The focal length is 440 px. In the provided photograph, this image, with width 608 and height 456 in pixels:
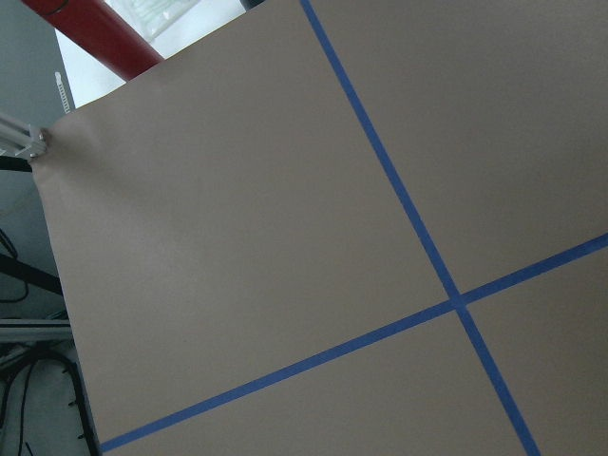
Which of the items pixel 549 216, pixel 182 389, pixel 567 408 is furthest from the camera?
pixel 182 389

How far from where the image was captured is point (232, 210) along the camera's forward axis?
0.47 m

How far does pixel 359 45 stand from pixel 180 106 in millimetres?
215

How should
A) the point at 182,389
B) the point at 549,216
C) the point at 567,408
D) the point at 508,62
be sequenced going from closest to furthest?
the point at 567,408
the point at 549,216
the point at 508,62
the point at 182,389

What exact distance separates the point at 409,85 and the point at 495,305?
0.23 metres

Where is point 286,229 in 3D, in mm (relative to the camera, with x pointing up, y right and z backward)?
(1, -18, -449)

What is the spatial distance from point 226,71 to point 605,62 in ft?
1.24

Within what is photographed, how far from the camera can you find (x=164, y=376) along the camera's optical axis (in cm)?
45.6

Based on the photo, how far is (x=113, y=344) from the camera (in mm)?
481

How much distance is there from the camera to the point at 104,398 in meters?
0.47

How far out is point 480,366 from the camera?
37.6cm

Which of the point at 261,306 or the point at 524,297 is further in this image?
the point at 261,306

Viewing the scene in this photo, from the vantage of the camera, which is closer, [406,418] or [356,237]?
[406,418]

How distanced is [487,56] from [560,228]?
178 mm

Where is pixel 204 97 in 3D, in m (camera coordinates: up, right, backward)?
(0.153, -0.115, -0.508)

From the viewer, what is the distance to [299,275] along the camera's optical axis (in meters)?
0.44

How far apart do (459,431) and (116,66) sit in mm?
537

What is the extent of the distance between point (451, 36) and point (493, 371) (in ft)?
1.05

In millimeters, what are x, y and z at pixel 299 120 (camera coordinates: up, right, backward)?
(117, -5, -469)

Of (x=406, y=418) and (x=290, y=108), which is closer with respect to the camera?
(x=406, y=418)

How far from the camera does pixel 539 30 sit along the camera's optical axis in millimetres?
417

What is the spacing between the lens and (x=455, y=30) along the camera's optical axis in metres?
0.44

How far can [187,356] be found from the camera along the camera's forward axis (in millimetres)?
453
